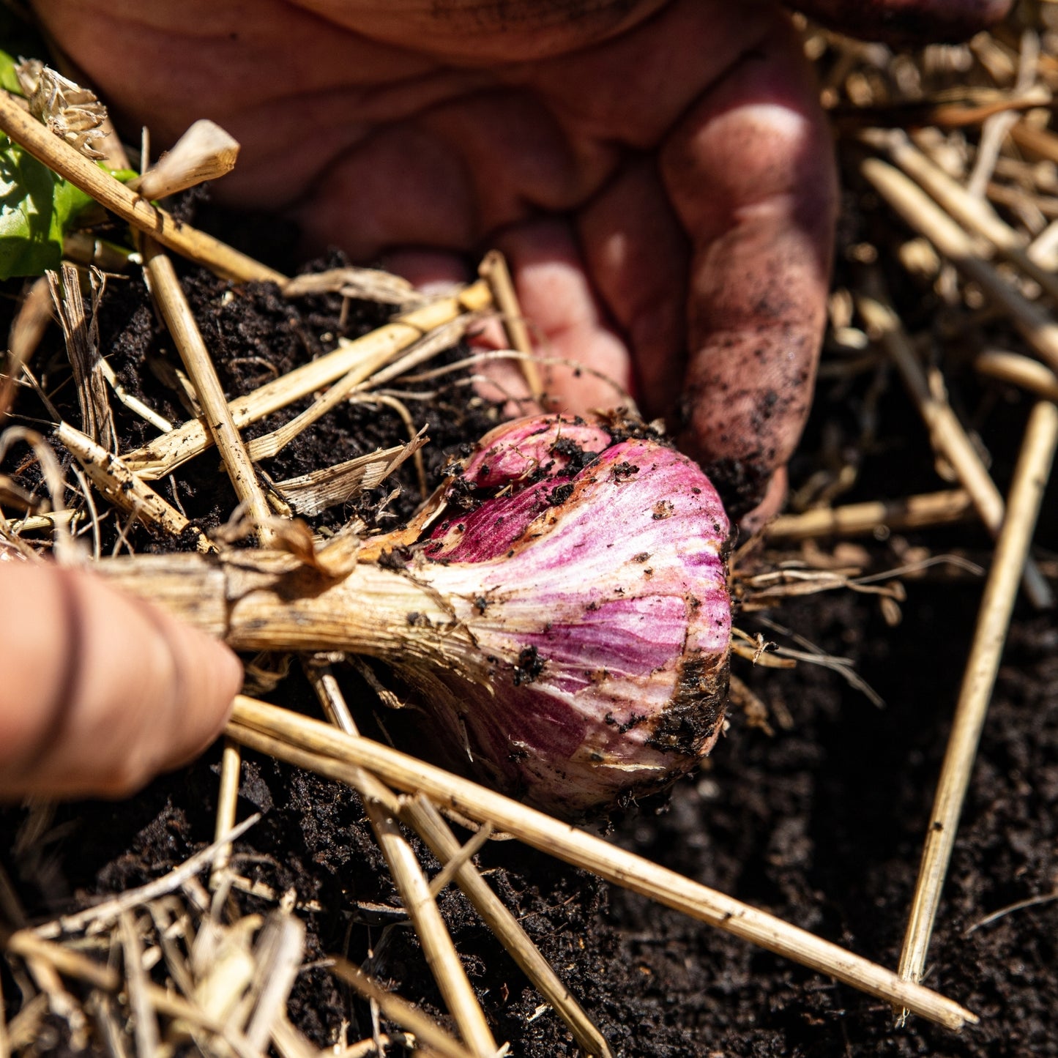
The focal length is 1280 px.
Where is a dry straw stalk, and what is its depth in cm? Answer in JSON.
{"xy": [572, 848], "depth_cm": 18.3}
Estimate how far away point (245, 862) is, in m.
0.191
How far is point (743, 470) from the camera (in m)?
0.235
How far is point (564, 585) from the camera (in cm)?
19.2
